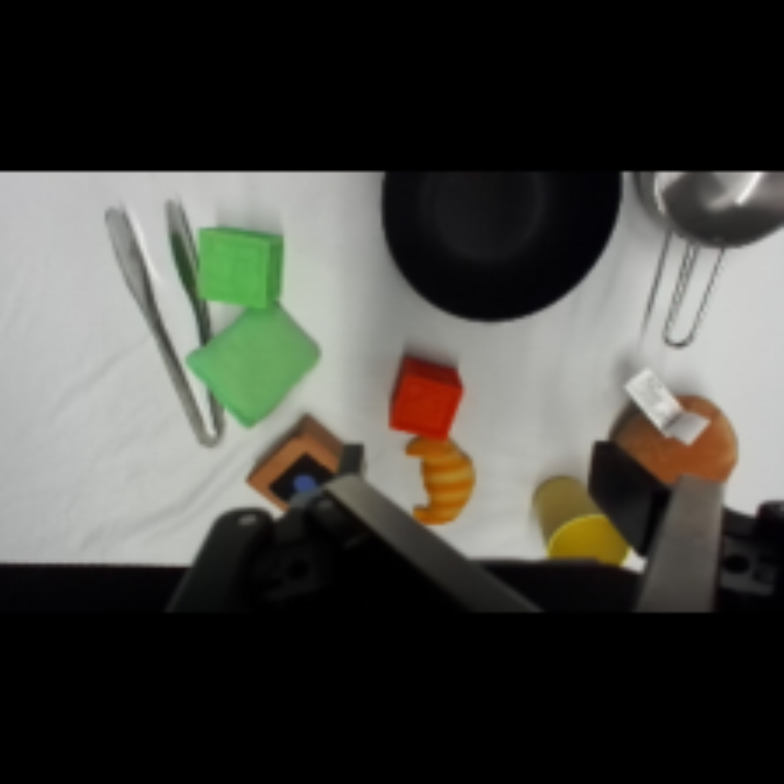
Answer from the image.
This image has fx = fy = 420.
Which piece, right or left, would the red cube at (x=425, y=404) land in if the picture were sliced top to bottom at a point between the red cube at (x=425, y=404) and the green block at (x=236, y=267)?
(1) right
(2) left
1
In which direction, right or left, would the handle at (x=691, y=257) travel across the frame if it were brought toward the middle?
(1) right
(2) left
2
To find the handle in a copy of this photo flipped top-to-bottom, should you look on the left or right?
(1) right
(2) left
1
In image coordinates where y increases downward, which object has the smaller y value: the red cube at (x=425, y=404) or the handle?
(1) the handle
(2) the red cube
1
